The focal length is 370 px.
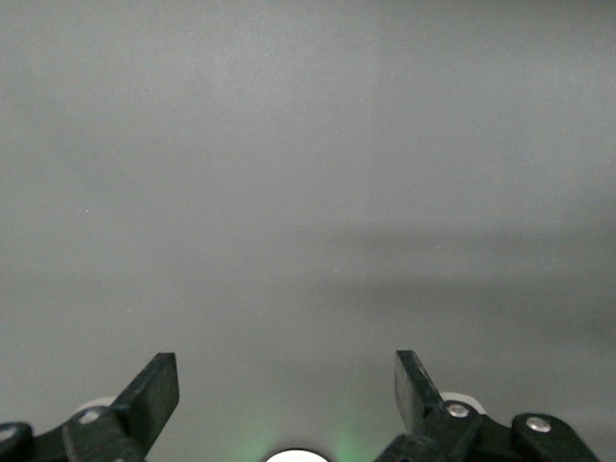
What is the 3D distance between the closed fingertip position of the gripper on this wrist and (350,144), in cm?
41.2

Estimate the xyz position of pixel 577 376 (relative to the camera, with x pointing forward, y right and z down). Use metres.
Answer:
(0.609, 0.438, 0.233)

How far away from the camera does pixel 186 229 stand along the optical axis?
1.855 feet

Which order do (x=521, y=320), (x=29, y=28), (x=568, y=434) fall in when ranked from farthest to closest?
(x=521, y=320) → (x=29, y=28) → (x=568, y=434)

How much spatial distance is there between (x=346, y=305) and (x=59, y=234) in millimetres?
462

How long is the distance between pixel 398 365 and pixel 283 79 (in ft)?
1.482

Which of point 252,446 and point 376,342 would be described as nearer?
point 376,342

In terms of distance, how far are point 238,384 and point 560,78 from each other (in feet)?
2.188

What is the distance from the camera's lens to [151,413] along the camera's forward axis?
0.127 metres

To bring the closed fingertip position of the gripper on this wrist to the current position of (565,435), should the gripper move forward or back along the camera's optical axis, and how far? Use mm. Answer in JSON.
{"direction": "back", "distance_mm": 72}

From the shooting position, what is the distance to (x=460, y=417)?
0.331 ft

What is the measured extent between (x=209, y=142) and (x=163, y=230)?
0.500ft

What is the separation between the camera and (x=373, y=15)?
0.481 meters

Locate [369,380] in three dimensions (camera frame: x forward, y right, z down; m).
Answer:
(0.623, 0.097, 0.244)

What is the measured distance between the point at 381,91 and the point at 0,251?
631 millimetres

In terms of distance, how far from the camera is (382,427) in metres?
0.648

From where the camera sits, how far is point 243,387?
2.087 feet

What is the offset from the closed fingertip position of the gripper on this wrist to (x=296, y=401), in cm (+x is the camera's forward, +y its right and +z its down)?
(47.6, -1.4, 22.5)

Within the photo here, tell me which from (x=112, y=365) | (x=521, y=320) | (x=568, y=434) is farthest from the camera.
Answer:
(x=112, y=365)

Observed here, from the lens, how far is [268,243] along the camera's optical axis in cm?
56.7

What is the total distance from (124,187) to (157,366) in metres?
0.485

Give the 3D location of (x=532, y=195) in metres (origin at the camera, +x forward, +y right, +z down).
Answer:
(0.535, 0.320, -0.057)

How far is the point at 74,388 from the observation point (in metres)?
0.647

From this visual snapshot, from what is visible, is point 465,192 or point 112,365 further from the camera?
point 112,365

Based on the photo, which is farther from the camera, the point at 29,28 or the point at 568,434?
the point at 29,28

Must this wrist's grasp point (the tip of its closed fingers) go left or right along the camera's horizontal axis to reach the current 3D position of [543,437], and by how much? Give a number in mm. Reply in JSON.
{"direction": "right", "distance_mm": 67}

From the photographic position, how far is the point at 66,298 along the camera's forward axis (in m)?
0.602
